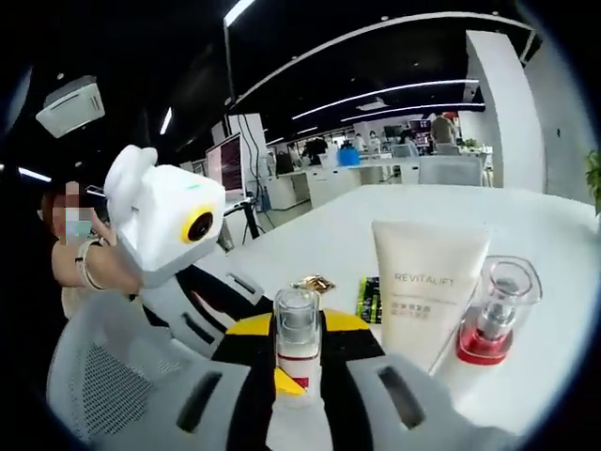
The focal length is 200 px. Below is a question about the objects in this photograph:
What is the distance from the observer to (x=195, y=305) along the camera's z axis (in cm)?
11.3

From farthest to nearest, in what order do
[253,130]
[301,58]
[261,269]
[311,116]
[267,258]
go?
[311,116] > [253,130] > [301,58] > [267,258] > [261,269]

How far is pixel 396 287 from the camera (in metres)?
0.09

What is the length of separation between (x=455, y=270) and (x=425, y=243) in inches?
0.81

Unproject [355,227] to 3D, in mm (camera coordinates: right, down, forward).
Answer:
(168, 7, 569)

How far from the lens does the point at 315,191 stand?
3.13 metres

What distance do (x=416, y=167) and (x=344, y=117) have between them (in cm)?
372.4

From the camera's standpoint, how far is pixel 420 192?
31.08 inches

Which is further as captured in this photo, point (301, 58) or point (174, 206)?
point (301, 58)

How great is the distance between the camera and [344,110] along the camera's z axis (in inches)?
183.98

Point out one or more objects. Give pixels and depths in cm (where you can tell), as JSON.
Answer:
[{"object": "white REVITALIFT tube", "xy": [427, 287], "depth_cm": 7.8}, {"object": "red-collared pump bottle", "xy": [496, 315]}]

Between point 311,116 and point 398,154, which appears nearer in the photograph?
point 398,154

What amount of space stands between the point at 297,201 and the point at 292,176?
514mm

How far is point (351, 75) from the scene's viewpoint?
2988 millimetres

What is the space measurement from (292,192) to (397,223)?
380.4 cm

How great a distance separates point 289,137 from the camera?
16.701ft

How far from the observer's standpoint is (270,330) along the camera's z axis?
0.09 meters

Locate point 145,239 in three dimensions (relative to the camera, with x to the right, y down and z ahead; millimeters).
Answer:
(-84, 8, 85)
